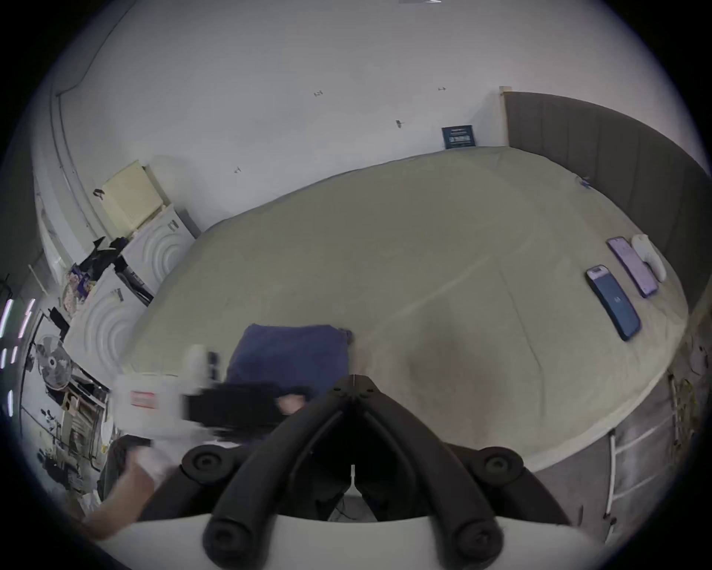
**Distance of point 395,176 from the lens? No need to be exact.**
76 cm.

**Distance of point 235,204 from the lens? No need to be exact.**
121 cm.

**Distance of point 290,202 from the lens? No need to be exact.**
93 cm.

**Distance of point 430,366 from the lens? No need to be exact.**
25 cm.

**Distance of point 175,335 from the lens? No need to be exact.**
49 cm.

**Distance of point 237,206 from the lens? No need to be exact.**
122 cm.

